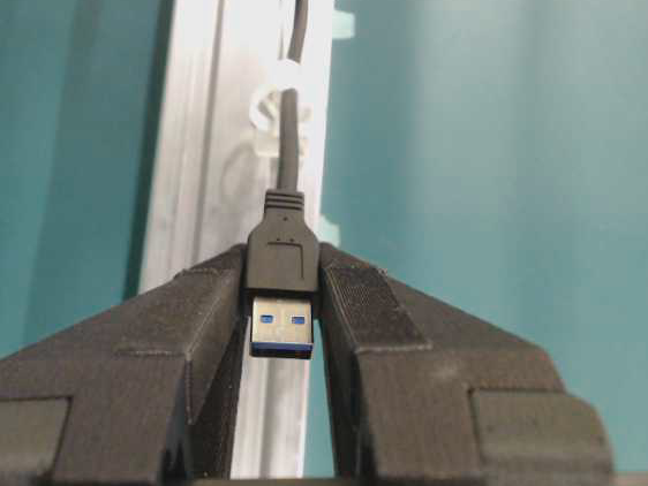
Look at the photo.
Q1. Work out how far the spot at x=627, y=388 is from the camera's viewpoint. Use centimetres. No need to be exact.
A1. I'd estimate 28 cm.

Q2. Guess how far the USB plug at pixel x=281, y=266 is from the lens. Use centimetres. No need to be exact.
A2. About 15 cm.

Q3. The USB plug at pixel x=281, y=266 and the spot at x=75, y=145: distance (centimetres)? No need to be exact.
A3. It comes to 16 cm.

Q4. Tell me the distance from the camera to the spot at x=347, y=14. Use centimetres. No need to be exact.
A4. About 31 cm.

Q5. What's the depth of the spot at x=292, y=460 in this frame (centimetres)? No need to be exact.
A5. Close to 24 cm.

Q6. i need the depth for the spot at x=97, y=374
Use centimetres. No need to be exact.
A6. Roughly 8 cm.

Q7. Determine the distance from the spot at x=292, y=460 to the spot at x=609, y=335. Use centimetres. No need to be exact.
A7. About 13 cm.

